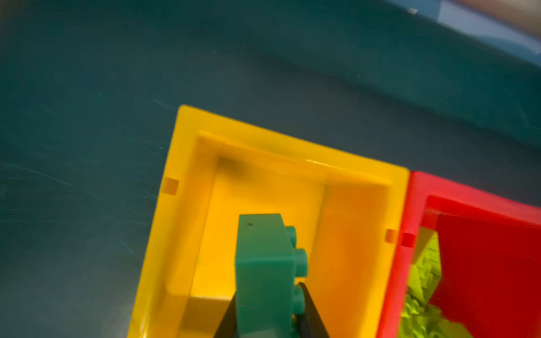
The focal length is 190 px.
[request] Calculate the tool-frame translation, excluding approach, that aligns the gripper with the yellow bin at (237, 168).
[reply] 2.4 cm left and 2.2 cm up
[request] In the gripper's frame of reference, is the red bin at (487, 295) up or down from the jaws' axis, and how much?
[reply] 4.4 cm down
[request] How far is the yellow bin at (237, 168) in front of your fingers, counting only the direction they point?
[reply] 8.9 cm
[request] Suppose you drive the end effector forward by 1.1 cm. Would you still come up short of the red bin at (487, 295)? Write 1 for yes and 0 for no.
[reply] 1
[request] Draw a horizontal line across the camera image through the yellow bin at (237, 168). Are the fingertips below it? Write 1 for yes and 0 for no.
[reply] 1
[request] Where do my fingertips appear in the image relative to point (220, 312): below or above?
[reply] above
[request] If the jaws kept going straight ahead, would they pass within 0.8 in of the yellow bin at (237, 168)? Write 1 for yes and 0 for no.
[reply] 0
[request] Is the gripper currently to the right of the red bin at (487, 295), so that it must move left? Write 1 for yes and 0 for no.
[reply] 0
